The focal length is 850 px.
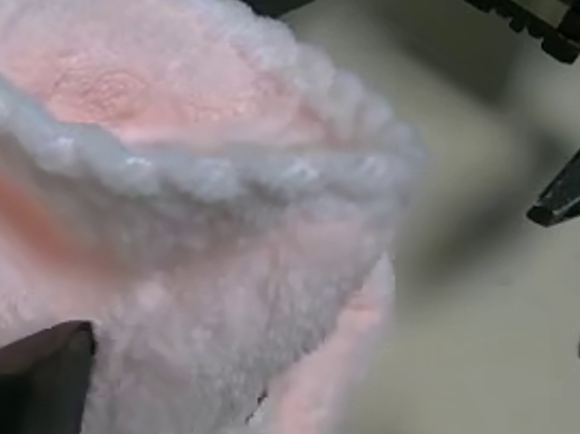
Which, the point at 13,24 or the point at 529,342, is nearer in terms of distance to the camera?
the point at 13,24

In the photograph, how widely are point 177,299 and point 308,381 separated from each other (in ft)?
0.162

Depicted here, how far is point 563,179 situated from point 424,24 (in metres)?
0.126

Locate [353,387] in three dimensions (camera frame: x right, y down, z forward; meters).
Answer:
(0.014, 0.038, 0.188)

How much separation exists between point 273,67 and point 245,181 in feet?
0.103

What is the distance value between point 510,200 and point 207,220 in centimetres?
12.8

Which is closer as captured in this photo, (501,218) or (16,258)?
(16,258)

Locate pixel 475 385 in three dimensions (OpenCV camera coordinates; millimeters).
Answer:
(43, 40, 199)

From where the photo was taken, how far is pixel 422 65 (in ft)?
0.876

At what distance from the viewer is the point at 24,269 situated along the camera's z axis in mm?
135

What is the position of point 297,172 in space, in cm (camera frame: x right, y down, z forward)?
(0.1, -0.7, 13.7)

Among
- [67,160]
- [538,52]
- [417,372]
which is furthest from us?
[538,52]

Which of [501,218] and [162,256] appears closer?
[162,256]

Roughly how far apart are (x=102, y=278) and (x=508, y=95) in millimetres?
170

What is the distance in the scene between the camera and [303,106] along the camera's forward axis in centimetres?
15.4

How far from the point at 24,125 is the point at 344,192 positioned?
5.1 centimetres

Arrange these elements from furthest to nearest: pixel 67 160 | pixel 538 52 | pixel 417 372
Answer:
pixel 538 52 > pixel 417 372 > pixel 67 160

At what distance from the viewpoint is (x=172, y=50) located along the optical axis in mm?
158

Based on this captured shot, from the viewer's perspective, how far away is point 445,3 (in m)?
0.290

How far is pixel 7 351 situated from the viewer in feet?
0.363

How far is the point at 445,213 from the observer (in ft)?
0.758

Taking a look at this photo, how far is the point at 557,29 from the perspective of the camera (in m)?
0.220

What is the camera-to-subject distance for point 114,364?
0.434ft
